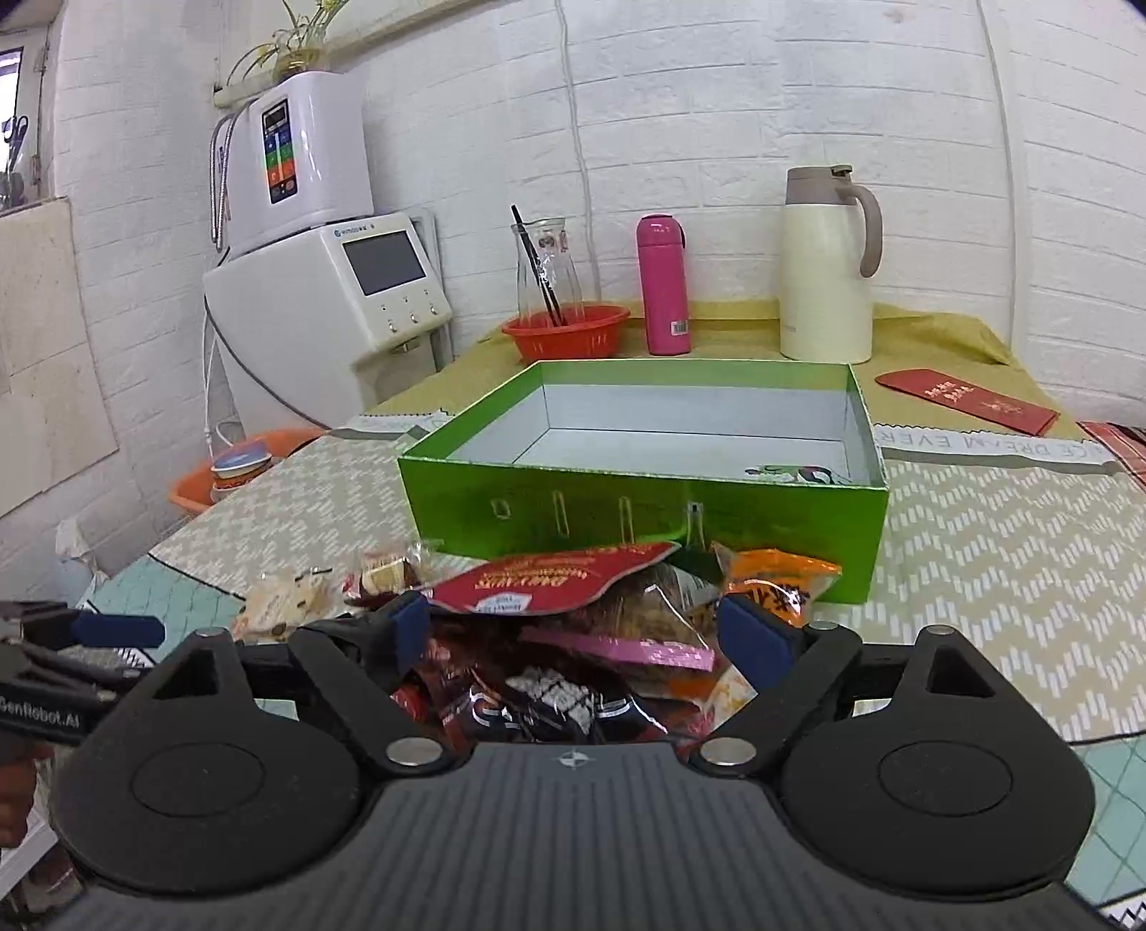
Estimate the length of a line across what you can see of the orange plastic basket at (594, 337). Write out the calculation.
Real size ~ 15.1 cm
Opposite edges: (511, 336), (620, 329)
Size in the image = sqrt((620 - 511)**2 + (336 - 329)**2) = 109 px
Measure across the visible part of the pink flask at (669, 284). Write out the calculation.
Real size ~ 6.3 cm
Opposite edges: (641, 286), (686, 283)
Size in the image = sqrt((686 - 641)**2 + (286 - 283)**2) = 45 px
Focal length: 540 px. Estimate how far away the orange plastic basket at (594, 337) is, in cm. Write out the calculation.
Distance = focal length * real size / size in the image = 540 * 15.1 / 109 = 74.8 cm
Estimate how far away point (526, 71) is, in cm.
69.9
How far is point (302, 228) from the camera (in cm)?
73.0
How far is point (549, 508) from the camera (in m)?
0.29
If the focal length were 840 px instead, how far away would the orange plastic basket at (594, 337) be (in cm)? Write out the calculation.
Distance = focal length * real size / size in the image = 840 * 15.1 / 109 = 116.4 cm
